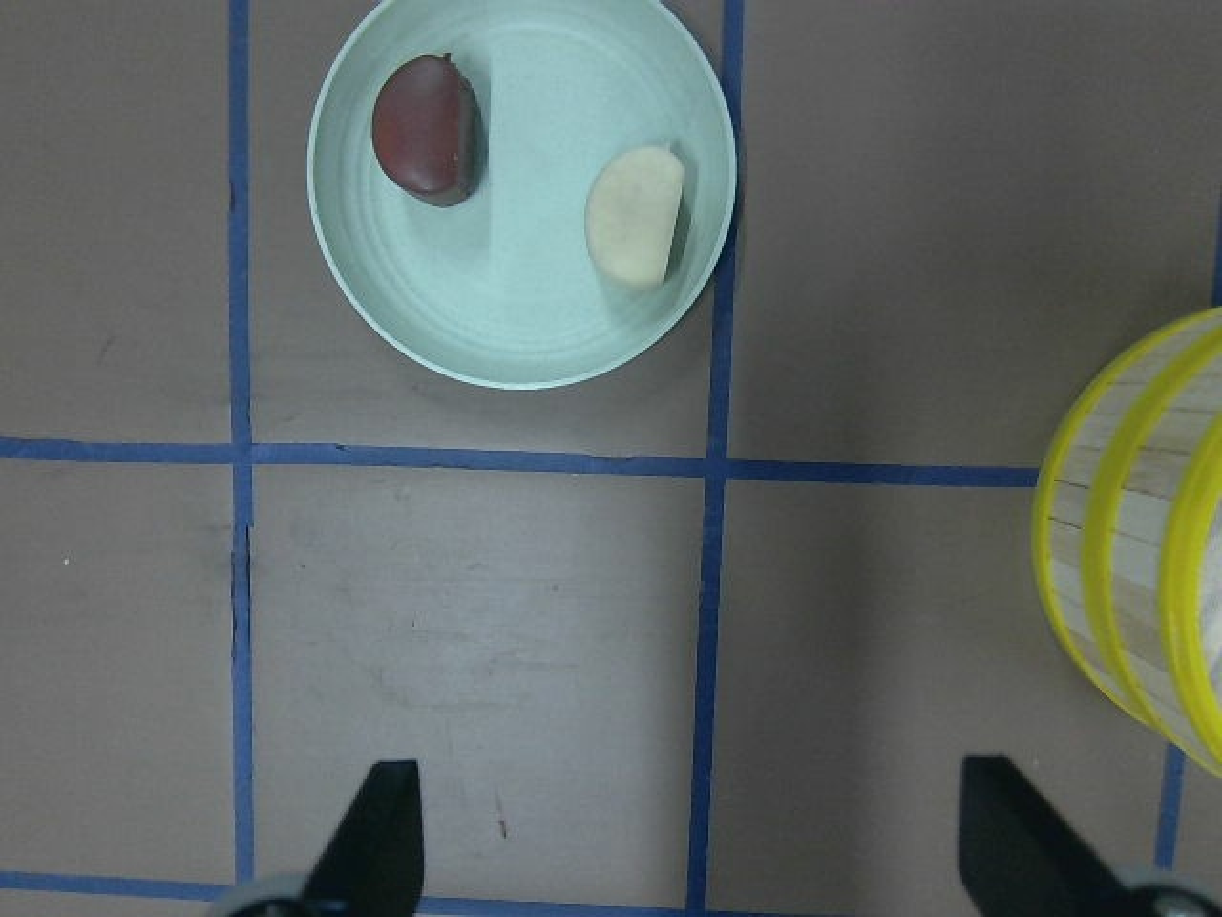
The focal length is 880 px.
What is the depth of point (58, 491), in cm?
45.3
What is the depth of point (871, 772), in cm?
45.2
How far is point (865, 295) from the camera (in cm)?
43.1
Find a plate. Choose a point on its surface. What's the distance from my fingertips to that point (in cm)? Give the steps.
Where the fingertips would meet: pixel (684, 778), depth ≈ 16.0 cm
Plate: pixel (485, 287), depth ≈ 43.5 cm
Forward = object depth - fingertip depth = 43.5 - 16.0 = 27.5 cm
Right of the fingertips ≈ -7.7 cm
Down from the fingertips ≈ -14.2 cm
Straight-line distance = √(forward² + right² + down²) = √(27.5² + (-7.7)² + (-14.2)²) = 31.9 cm
